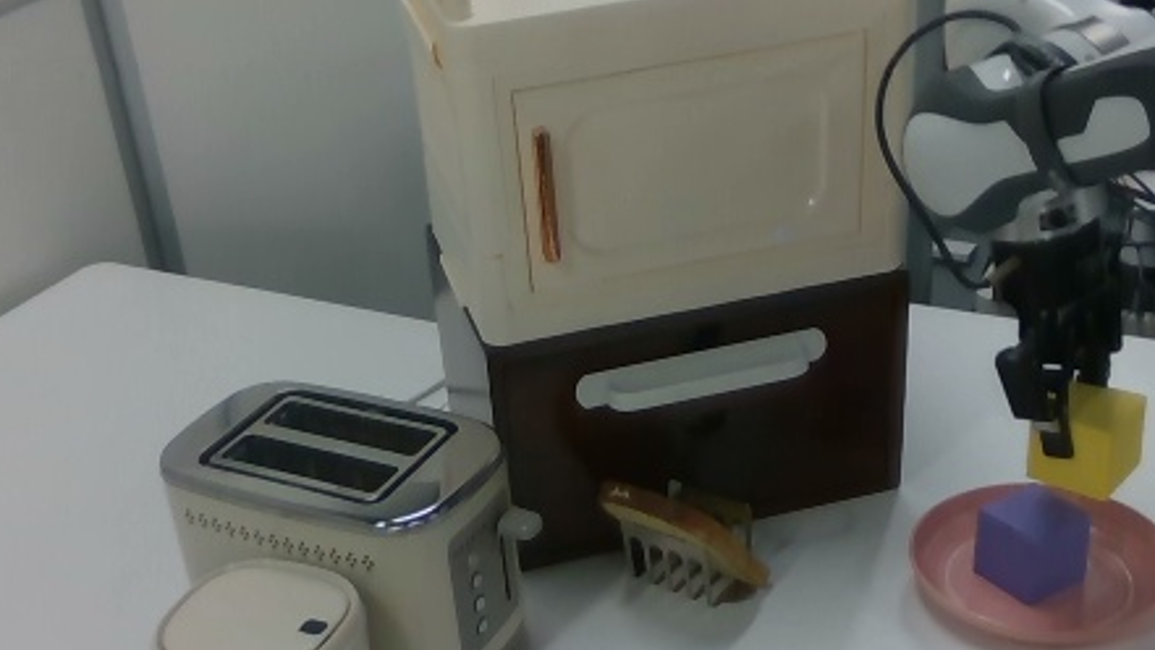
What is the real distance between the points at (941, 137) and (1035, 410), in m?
0.271
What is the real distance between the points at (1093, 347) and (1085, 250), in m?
0.100
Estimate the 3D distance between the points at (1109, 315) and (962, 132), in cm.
31.6
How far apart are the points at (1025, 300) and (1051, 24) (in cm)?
20.5
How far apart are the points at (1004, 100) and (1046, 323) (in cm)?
26.3
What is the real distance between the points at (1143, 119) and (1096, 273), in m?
0.310
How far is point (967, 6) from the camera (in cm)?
104.0
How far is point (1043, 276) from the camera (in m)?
1.112
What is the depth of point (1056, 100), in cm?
87.1
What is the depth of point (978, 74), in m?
0.964
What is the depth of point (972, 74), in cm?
96.5
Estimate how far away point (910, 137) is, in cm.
98.7
